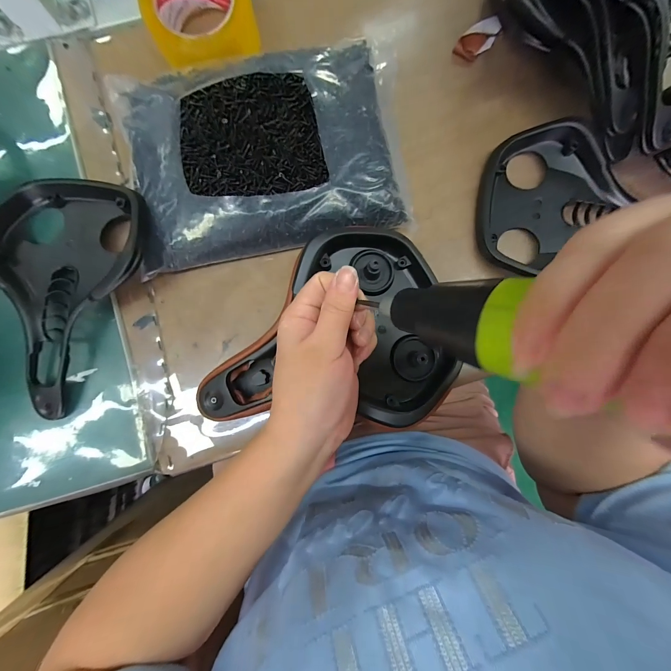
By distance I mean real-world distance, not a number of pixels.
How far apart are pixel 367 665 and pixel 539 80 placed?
53.5 cm

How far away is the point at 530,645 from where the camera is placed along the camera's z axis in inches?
4.90

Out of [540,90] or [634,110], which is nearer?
[634,110]

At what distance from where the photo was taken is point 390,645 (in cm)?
13.5

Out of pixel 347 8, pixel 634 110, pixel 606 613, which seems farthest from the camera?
pixel 347 8

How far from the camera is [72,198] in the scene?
1.067ft

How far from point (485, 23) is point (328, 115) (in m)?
0.239

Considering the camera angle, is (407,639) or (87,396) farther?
(87,396)

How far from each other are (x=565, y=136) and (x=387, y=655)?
45.6 cm

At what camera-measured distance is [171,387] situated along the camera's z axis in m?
0.322

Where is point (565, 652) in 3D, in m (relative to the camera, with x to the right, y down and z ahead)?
(0.093, 0.128, 0.120)

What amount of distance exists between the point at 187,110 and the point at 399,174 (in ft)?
0.731

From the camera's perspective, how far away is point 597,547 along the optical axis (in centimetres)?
15.2

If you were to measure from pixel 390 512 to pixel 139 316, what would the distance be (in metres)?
0.312

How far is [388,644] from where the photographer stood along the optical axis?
135 millimetres

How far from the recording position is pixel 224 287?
326 millimetres

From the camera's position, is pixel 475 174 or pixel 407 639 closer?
pixel 407 639

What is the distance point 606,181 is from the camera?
315 millimetres

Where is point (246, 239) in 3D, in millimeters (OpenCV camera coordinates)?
(-92, -98, 306)

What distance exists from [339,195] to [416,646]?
324 mm

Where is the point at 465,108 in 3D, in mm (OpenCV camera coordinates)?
(149, -259, 338)

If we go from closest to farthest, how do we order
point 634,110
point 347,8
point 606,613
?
point 606,613 < point 634,110 < point 347,8

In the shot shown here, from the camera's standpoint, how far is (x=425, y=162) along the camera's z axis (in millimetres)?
330
